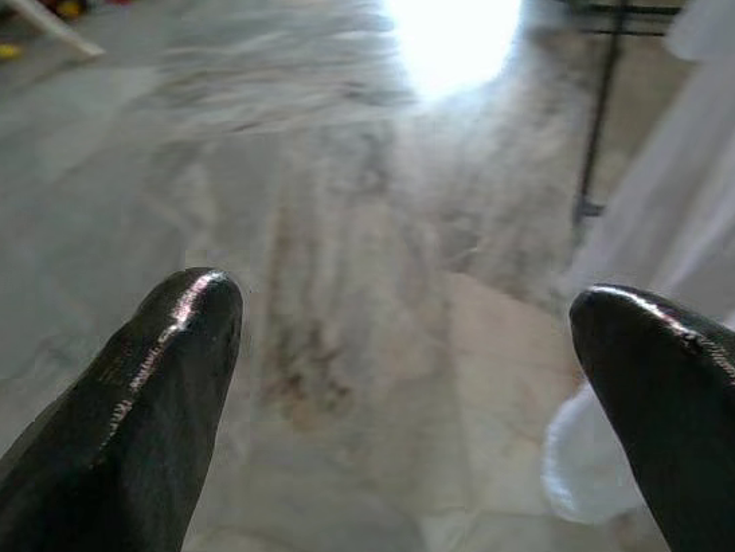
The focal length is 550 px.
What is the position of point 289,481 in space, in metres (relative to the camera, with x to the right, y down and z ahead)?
(-0.106, 0.281, 0.743)

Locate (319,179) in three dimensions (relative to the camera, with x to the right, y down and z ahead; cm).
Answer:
(-9.6, -19.3, 108.3)

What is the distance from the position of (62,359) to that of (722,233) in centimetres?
91.1

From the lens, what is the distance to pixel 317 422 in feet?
2.591

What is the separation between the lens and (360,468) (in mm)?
747

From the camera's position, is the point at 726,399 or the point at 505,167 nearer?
the point at 726,399

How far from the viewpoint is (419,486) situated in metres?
0.724

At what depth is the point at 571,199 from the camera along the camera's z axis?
3.263 feet

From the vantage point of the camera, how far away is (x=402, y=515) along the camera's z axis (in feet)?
2.300

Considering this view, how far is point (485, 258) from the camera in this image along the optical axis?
3.046 ft

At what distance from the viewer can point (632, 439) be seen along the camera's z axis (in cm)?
8.3

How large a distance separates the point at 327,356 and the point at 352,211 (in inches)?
11.95

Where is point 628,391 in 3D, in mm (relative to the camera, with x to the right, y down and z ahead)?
(42, 19, 85)

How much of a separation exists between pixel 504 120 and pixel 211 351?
1.163 metres

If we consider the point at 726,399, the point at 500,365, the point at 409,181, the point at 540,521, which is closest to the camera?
the point at 726,399

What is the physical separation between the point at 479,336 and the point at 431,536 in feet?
0.990

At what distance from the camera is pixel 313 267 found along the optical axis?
3.106 ft

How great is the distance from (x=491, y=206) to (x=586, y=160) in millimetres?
187

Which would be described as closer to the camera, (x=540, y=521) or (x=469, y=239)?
(x=540, y=521)

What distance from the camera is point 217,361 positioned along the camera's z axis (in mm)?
88

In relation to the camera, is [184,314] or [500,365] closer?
[184,314]

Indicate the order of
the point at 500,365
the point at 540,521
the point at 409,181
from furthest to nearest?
the point at 409,181 > the point at 500,365 > the point at 540,521

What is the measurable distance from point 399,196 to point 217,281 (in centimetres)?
95.8
